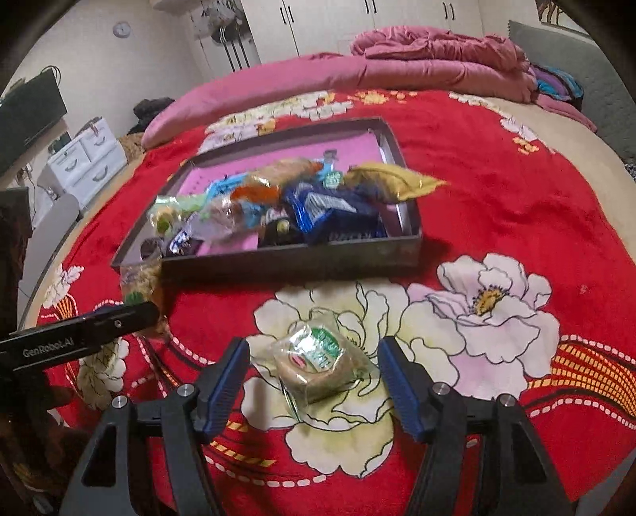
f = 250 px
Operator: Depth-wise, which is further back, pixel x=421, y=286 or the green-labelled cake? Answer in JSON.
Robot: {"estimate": "pixel x=421, y=286"}
